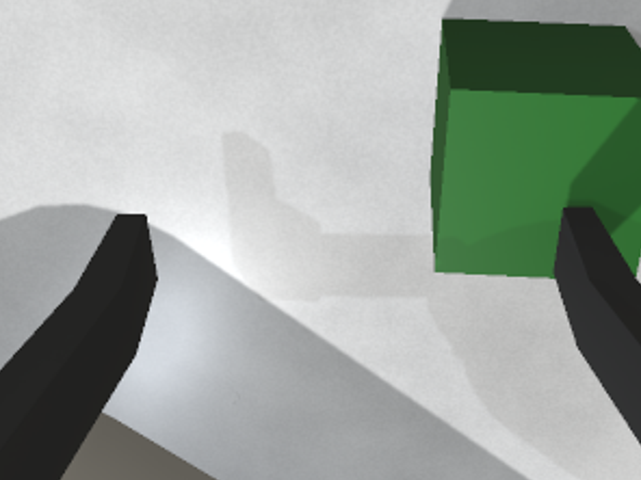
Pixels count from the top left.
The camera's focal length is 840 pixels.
Checking point column 559, row 314 against the cube @ column 542, row 141, the one with less depth is the cube @ column 542, row 141.
The distance from the camera to point column 204, row 236 comes out to 18cm.
The camera is separated from point column 79, row 135 by 17cm.
The straight-line distance between point column 252, row 85 and point column 79, row 135 is 4cm.
From the lens, point column 252, row 85 is about 16cm away.
The Euclidean distance from point column 204, row 236 to the cube @ column 542, row 141 measures 8cm.
